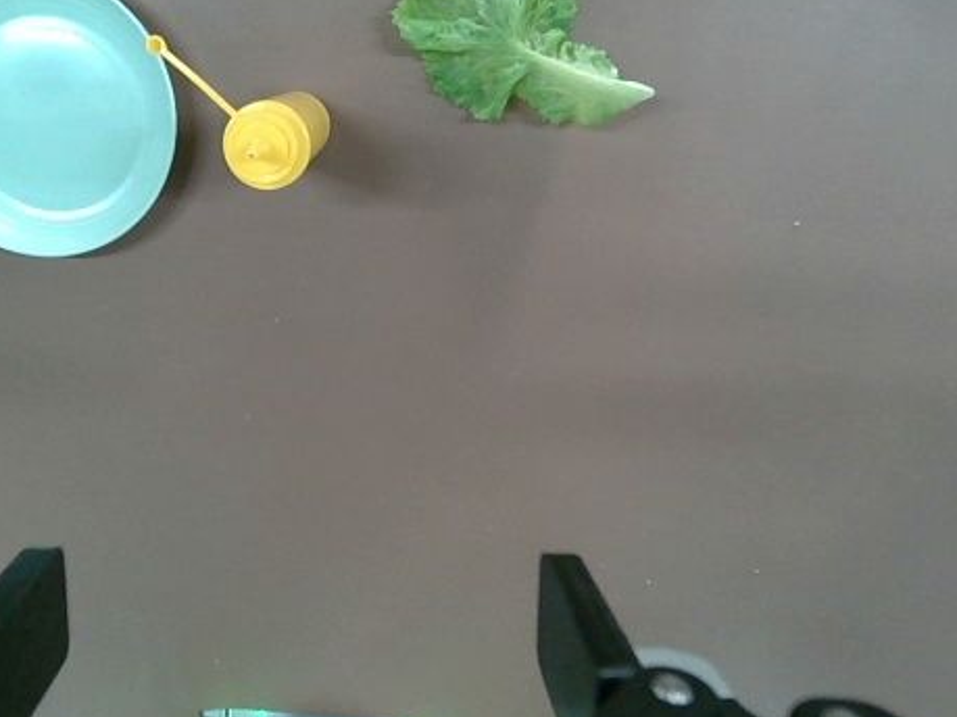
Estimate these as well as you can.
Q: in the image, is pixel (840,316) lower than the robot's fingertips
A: No.
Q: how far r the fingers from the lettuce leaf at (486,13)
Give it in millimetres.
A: I estimate 442 mm.
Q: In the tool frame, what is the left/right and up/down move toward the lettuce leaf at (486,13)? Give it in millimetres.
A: It's 95 mm right and 190 mm up.
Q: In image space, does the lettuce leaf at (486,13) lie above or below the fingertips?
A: The lettuce leaf at (486,13) appears above the fingertips in the picture.
